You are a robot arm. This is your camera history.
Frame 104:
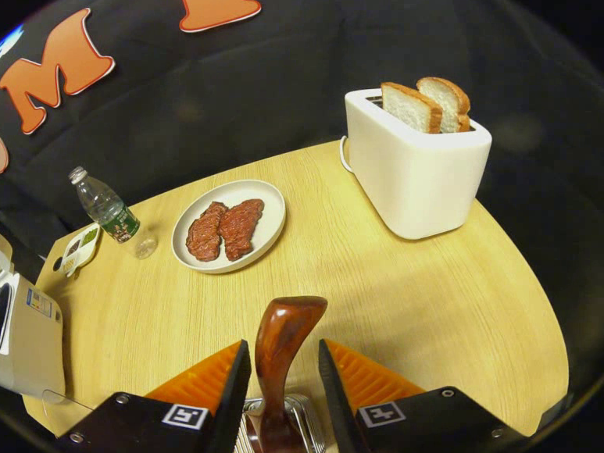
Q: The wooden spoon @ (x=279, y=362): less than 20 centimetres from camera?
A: yes
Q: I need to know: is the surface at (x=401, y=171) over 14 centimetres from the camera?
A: yes
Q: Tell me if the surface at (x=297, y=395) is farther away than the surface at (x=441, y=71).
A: no
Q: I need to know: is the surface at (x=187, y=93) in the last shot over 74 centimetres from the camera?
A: no
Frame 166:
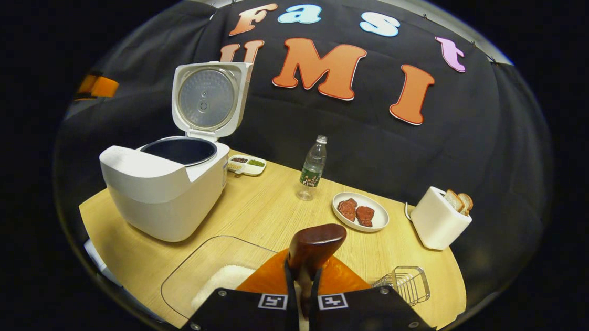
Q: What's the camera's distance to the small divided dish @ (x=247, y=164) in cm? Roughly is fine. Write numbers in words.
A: sixty-nine centimetres
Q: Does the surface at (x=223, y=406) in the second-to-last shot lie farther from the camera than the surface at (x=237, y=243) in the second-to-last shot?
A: no
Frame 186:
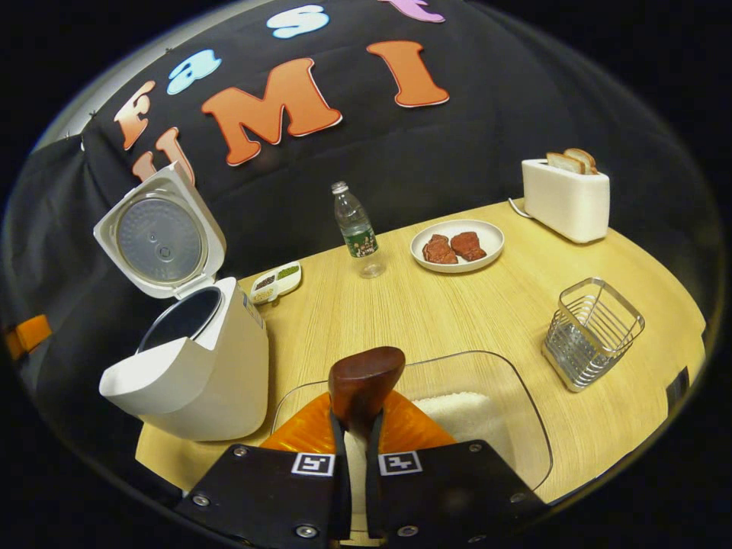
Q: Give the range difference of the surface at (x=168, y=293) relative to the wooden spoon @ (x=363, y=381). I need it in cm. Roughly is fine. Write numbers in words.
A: twenty-nine centimetres
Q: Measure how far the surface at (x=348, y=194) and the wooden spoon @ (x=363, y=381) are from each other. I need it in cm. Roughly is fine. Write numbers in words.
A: forty-two centimetres
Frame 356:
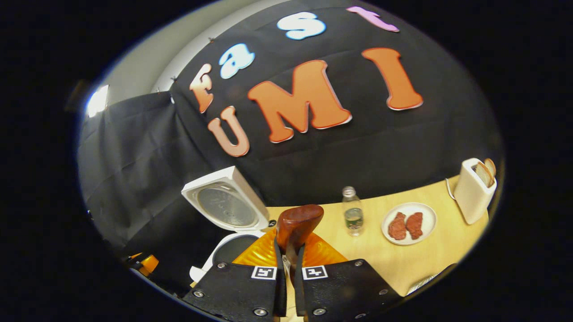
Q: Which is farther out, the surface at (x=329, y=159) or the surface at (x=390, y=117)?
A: the surface at (x=329, y=159)
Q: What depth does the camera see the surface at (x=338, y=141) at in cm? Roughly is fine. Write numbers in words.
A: fifty-three centimetres
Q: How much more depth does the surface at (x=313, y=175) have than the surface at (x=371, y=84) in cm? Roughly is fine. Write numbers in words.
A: thirty centimetres
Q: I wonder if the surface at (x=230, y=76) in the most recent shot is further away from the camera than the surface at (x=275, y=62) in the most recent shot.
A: yes
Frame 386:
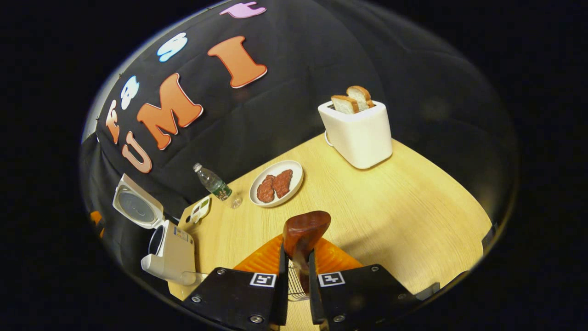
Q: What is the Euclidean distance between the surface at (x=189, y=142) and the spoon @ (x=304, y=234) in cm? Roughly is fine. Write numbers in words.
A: seventy-two centimetres
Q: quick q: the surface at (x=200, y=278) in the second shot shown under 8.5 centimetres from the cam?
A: no
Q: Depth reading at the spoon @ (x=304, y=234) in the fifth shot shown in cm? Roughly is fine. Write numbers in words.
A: nine centimetres
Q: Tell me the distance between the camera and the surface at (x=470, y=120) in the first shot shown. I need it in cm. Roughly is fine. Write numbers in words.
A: twenty-one centimetres
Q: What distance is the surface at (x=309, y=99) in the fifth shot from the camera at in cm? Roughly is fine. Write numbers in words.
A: fifty-six centimetres
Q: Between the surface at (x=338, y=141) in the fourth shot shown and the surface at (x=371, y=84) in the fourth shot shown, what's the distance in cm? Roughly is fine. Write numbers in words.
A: twenty-nine centimetres
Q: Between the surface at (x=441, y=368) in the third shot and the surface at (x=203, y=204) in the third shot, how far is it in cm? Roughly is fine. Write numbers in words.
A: forty-five centimetres
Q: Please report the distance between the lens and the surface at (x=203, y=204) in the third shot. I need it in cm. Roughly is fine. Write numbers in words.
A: thirty-two centimetres
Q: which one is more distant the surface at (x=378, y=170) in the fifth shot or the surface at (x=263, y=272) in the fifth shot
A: the surface at (x=378, y=170) in the fifth shot
